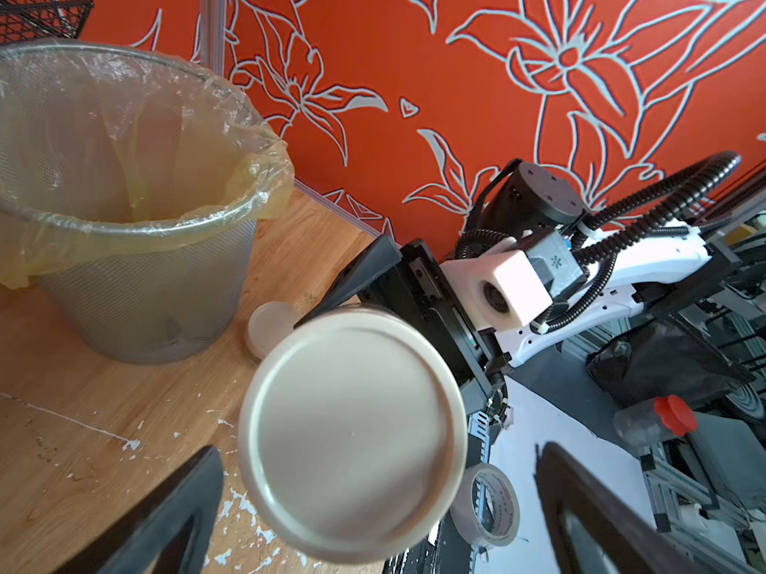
fingers to the lid @ x=354, y=433 forward along the gripper's pointing direction:
1.4cm.
the lid @ x=354, y=433 lateral displacement from the gripper axis:
Left 0.8cm.
